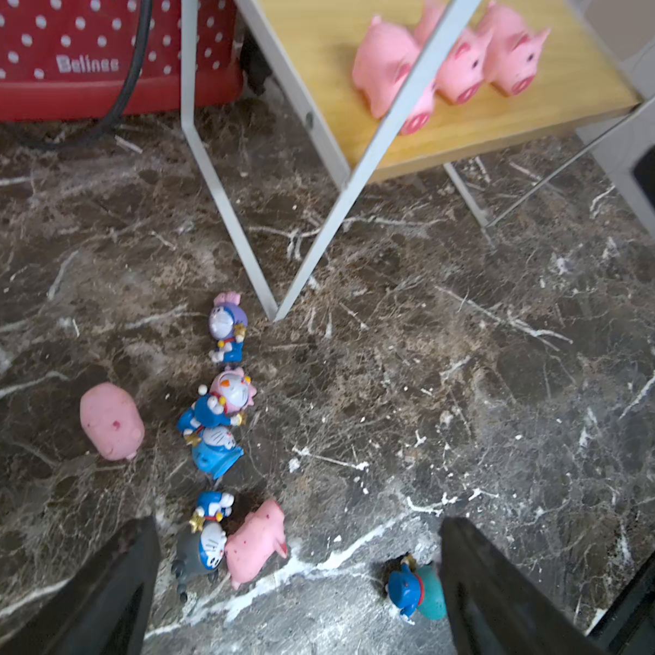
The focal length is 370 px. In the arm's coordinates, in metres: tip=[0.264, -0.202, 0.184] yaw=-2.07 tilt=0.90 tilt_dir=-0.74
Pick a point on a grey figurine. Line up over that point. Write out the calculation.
Grey figurine: at (202, 553)
Where the gripper would land: (225, 509)
Error right in the image ≈ -0.013 m
Error up in the image ≈ -0.022 m
Image right, in the arm's axes = (cos(yaw), sin(yaw)) = (cos(-2.07), sin(-2.07)) = (-0.479, -0.878)
Image up, in the arm's axes = (-sin(yaw), cos(yaw)) = (0.878, -0.479)
Move = error right · image right + error up · image up = -0.013 · (-0.479, -0.878) + (-0.022) · (0.878, -0.479) = (-0.013, 0.022) m
Target = tip + move = (0.264, -0.202) + (-0.013, 0.022) = (0.251, -0.180) m
Distance to move = √((-0.013)² + 0.022²) = 0.026 m
Lined up to begin with (within 0.02 m)? 0.026 ≥ 0.02, so no
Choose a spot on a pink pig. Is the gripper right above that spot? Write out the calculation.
Pink pig: at (256, 543)
Where the gripper would land: (225, 509)
Error right in the image ≈ 0.019 m
Error up in the image ≈ -0.017 m
Image right, in the arm's axes = (cos(yaw), sin(yaw)) = (cos(-2.07), sin(-2.07)) = (-0.479, -0.878)
Image up, in the arm's axes = (-sin(yaw), cos(yaw)) = (0.878, -0.479)
Move = error right · image right + error up · image up = 0.019 · (-0.479, -0.878) + (-0.017) · (0.878, -0.479) = (-0.024, -0.009) m
Target = tip + move = (0.264, -0.202) + (-0.024, -0.009) = (0.240, -0.211) m
Distance to move = √((-0.024)² + (-0.009)²) = 0.026 m
Lined up (within 0.02 m)? 0.026 ≥ 0.02, so no
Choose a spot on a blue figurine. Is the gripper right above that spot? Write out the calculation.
Blue figurine: at (414, 587)
Where the gripper would land: (225, 509)
Error right in the image ≈ 0.130 m
Error up in the image ≈ -0.046 m
Image right, in the arm's axes = (cos(yaw), sin(yaw)) = (cos(-2.07), sin(-2.07)) = (-0.479, -0.878)
Image up, in the arm's axes = (-sin(yaw), cos(yaw)) = (0.878, -0.479)
Move = error right · image right + error up · image up = 0.130 · (-0.479, -0.878) + (-0.046) · (0.878, -0.479) = (-0.103, -0.092) m
Target = tip + move = (0.264, -0.202) + (-0.103, -0.092) = (0.161, -0.294) m
Distance to move = √((-0.103)² + (-0.092)²) = 0.138 m
Lined up (within 0.02 m)? 0.138 ≥ 0.02, so no
